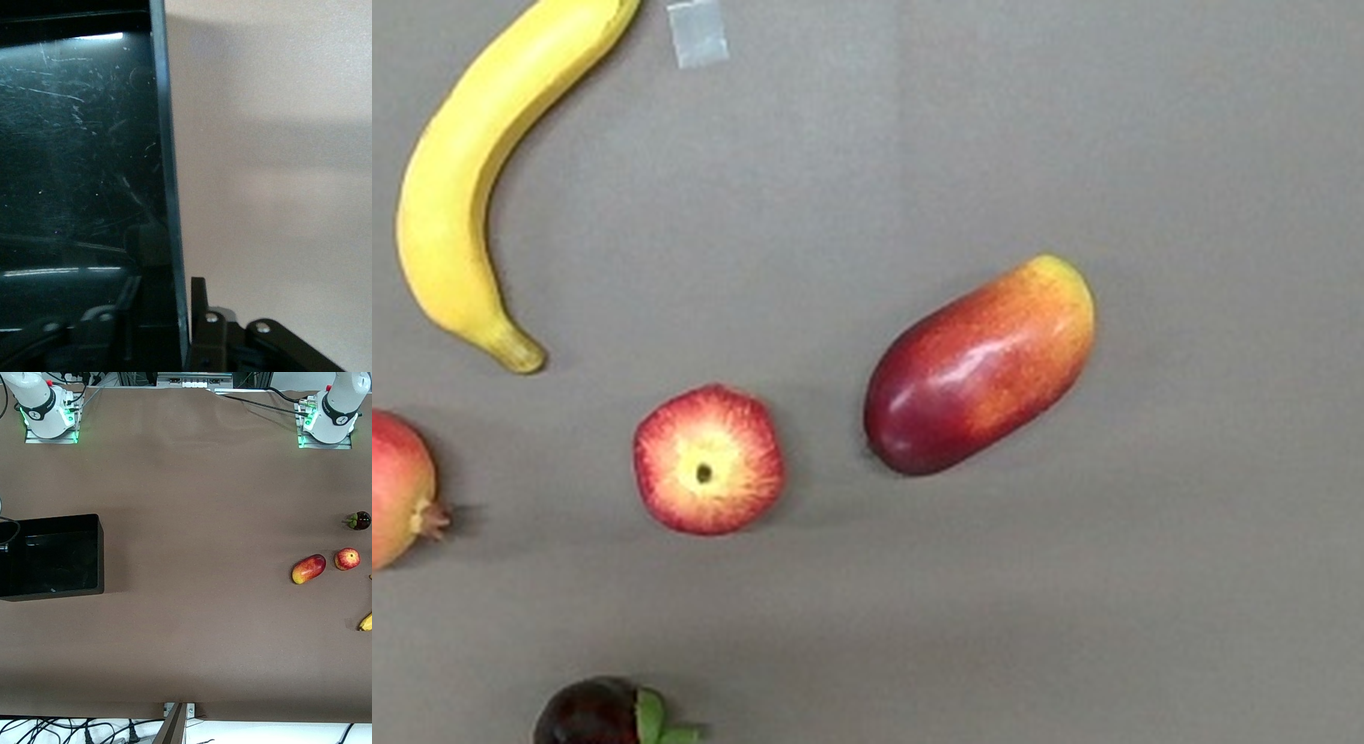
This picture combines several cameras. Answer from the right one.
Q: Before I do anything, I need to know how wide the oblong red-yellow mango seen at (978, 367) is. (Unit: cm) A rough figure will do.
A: 6 centimetres.
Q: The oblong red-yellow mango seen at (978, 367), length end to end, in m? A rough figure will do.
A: 0.12 metres.
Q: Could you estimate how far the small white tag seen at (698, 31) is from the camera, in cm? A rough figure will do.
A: 54 centimetres.
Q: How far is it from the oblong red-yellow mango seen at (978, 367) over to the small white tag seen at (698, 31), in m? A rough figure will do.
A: 0.20 metres.
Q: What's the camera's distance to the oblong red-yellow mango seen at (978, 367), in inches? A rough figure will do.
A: 20 inches.
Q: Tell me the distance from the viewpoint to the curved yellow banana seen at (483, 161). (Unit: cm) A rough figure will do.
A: 52 centimetres.
